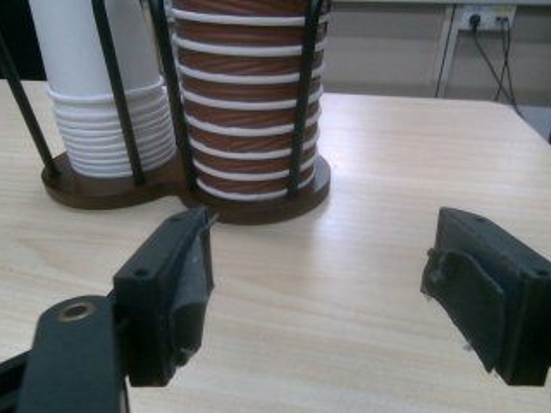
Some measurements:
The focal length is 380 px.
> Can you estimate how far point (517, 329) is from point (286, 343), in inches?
4.1 inches
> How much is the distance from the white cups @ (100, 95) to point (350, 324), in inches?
7.7 inches
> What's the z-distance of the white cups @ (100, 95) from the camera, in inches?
9.1 inches
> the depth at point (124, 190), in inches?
9.7 inches
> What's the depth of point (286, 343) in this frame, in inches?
6.1 inches
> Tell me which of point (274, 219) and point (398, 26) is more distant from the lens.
point (398, 26)
